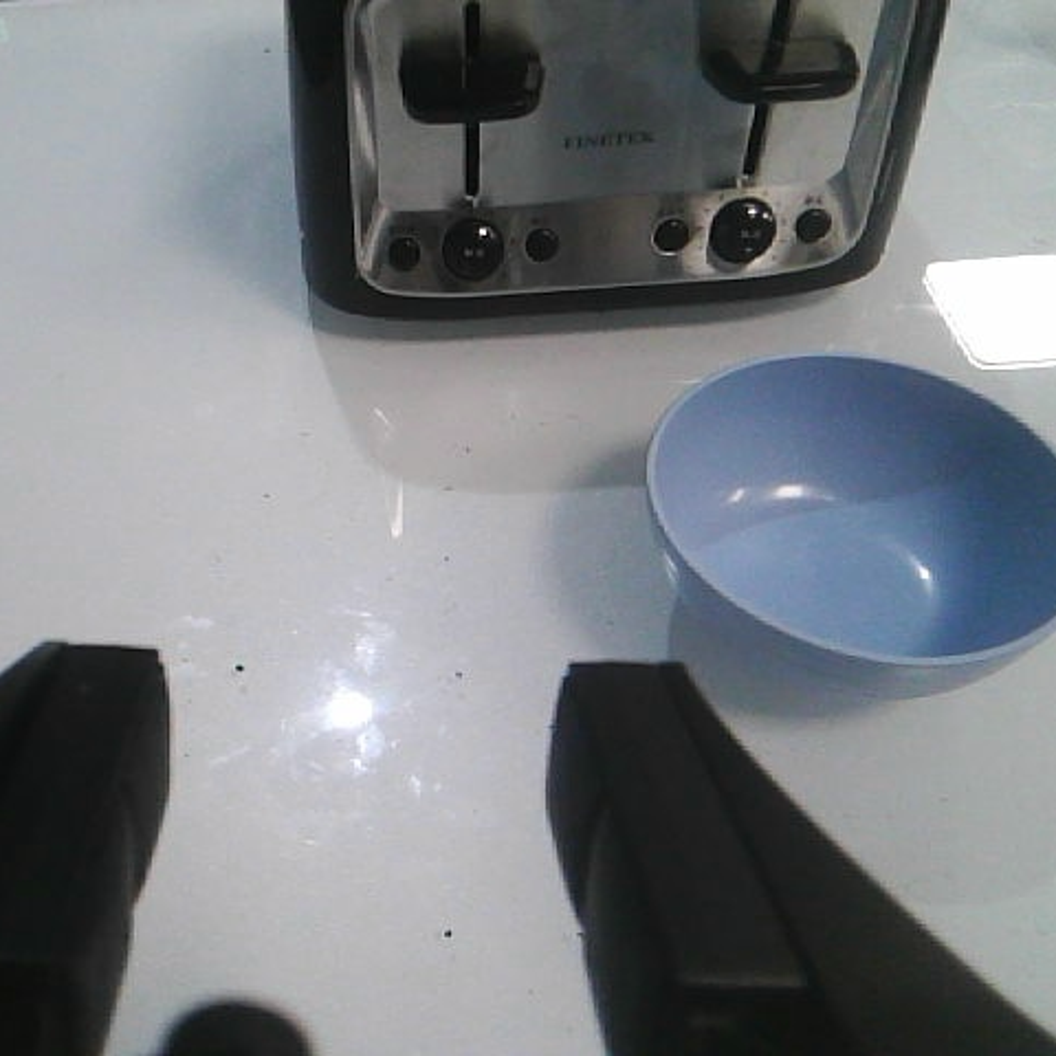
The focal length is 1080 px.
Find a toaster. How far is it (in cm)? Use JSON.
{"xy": [507, 155], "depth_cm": 44.4}
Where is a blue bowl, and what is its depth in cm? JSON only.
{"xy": [859, 515], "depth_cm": 40.5}
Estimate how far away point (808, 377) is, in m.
0.397
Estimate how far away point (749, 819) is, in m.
0.088
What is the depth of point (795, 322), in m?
0.495
